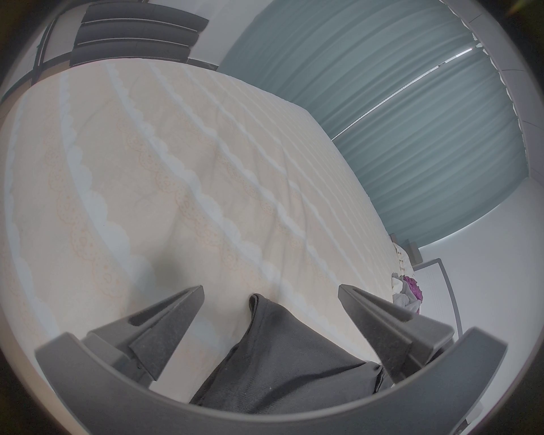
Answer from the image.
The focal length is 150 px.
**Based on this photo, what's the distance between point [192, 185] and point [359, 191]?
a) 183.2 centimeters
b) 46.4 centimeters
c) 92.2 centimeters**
c)

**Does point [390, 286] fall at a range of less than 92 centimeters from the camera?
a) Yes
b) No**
a)

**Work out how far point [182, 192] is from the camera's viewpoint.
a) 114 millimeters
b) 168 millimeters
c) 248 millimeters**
a)

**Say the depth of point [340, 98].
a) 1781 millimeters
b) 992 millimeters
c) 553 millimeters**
b)

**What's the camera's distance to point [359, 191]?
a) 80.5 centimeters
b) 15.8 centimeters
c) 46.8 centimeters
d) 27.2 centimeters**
a)

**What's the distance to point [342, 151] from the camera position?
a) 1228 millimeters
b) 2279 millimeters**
a)

